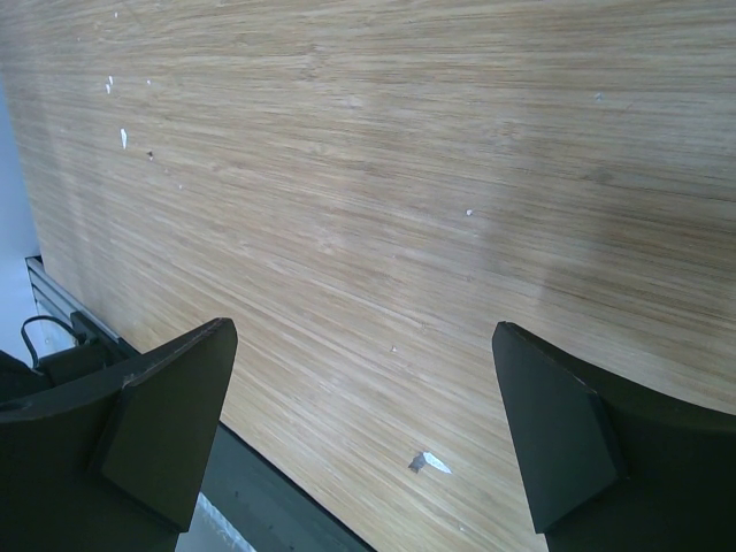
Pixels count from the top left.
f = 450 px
Looking at the gripper, is the small white scrap @ (430,459) off to its left or its right? Tell me briefly.
For alignment with the small white scrap @ (430,459), the direction of travel is right.
